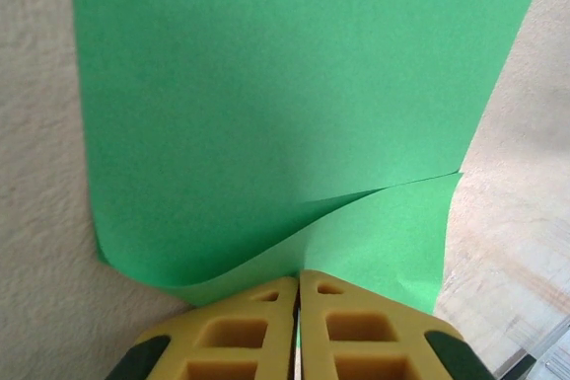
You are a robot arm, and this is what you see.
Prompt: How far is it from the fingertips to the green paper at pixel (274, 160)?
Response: ~3.9 centimetres

